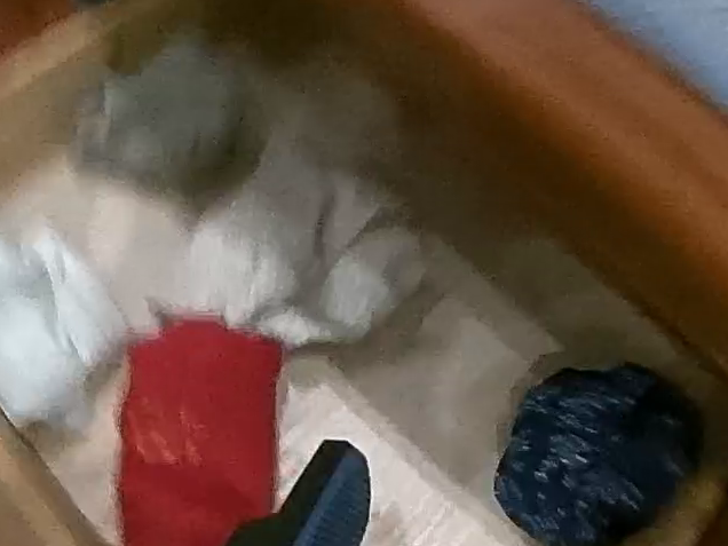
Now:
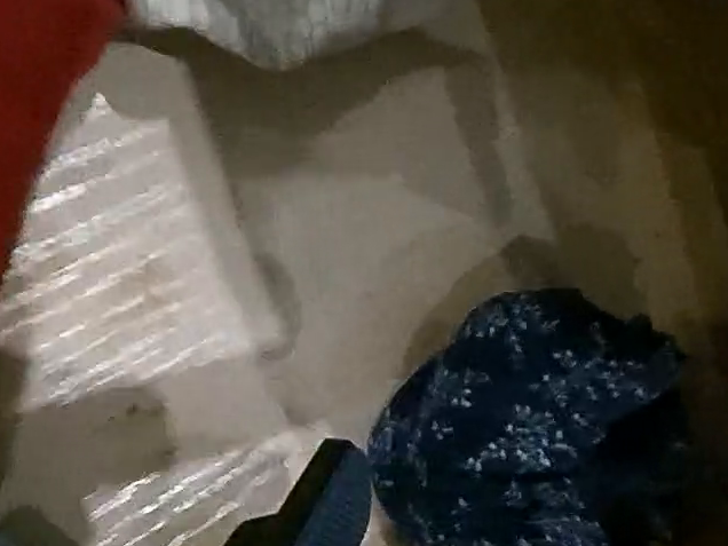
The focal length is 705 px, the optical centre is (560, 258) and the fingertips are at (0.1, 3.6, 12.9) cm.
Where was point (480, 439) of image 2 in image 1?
[539, 461]
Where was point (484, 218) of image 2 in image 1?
[513, 354]
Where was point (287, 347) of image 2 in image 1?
[431, 460]
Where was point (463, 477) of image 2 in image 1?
[537, 484]
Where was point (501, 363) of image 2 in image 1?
[538, 420]
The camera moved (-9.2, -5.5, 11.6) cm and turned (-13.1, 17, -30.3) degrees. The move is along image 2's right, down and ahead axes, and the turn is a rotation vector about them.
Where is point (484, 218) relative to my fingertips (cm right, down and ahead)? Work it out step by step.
In image 1: (513, 354)
Lens distortion: small
With the camera's turn undone = (513, 354) rotated by (13.1, -17, 30.3) degrees = (299, 102)
Shift in x = 299 - 484 = -185 px
Pixels from centre = 299 - 560 = -261 px
Depth = (focal length · move right - pixels from centre · move ahead) / shift = (705 · (-9.2) - (-261) · 11.6) / (-185) = (-6486 - (-3027.6)) / (-185) = -3458.4 / (-185) = 18.7 cm
Right of the camera = (x - centre x) · depth / focal length = (484 - 560) · 18.7 / 705 = -2.0 cm
Down from the camera = (y - centre y) · depth / focal length = (218 - 258) · 18.7 / 705 = -1.1 cm
Offset = (right, down, depth) - fingertips = (-2.0, -1.1, 18.7) - (0.1, 3.6, 12.9) = (-2.1, -4.7, 5.8) cm
Between the fingers? no
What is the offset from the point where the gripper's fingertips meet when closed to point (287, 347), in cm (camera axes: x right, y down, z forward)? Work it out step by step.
In image 1: (431, 460)
Lens distortion: noticeable, but triangulation still works here
With the camera's turn undone = (431, 460) rotated by (13.1, -17, 30.3) degrees = (158, 156)
Shift in y = 156 - 347 = -191 px
Pixels from centre = 156 - 258 = -102 px
Depth = (focal length · move down - pixels from centre · move ahead) / shift = (705 · (-5.5) - (-102) · 11.6) / (-191) = (-3877.5 - (-1183.2)) / (-191) = -2694.3 / (-191) = 14.1 cm
Right of the camera ≈ -5.8 cm
Down from the camera ≈ 1.9 cm
Offset = (right, down, depth) - fingertips = (-5.8, 1.9, 14.1) - (0.1, 3.6, 12.9) = (-5.9, -1.7, 1.2) cm
Between the fingers? no
